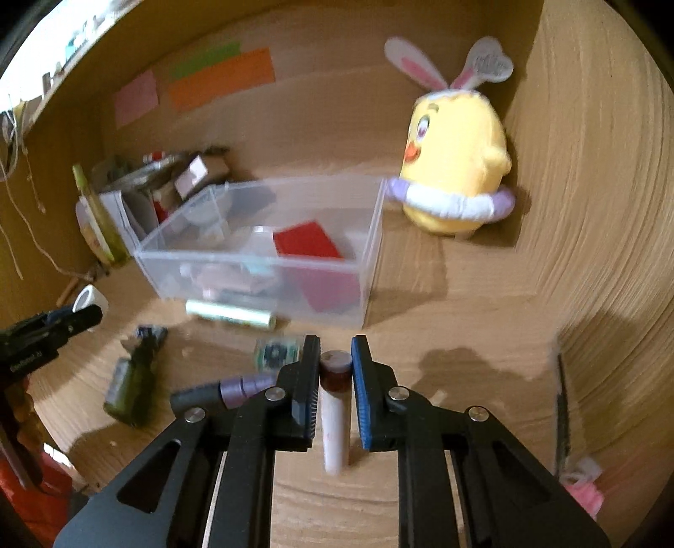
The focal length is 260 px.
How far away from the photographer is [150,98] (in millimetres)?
313

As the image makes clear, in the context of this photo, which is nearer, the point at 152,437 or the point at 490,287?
the point at 152,437

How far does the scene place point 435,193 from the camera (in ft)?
0.742

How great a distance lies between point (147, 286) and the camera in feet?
1.019

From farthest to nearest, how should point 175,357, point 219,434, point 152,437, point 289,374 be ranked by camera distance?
point 175,357 → point 152,437 → point 289,374 → point 219,434

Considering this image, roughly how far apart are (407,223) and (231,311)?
0.246 metres

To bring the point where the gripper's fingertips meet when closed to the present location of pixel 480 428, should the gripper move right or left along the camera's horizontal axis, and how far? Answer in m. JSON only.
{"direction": "right", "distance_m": 0.041}

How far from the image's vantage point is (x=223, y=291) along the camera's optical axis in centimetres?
23.3

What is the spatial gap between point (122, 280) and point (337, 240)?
14.45 inches

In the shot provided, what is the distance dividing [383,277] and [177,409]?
8.81 inches

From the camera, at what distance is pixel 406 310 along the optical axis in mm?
226

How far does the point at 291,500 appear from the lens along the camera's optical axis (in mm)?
118

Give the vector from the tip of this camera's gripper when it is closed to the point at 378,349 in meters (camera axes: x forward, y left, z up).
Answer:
(0.072, -0.035, -0.019)

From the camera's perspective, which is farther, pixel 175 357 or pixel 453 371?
pixel 175 357

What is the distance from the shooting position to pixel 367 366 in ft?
0.299

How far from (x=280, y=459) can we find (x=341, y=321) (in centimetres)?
12.1

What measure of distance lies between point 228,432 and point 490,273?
10.86 inches

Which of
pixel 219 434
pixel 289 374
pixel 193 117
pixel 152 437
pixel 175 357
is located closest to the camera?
pixel 219 434

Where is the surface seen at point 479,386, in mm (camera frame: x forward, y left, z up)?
(159, -109, -80)

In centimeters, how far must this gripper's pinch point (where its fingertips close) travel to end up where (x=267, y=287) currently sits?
10.1

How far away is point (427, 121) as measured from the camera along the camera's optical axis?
0.227 m

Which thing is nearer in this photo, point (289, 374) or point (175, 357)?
point (289, 374)

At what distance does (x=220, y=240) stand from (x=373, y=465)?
0.349 metres

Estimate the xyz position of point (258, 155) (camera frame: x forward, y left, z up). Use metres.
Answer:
(0.394, 0.125, 0.210)

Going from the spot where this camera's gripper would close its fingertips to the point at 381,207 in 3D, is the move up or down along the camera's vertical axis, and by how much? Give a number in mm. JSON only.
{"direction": "up", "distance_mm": 101}

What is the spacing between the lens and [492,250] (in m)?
0.272

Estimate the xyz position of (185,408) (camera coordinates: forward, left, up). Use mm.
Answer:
(149, 106, -93)
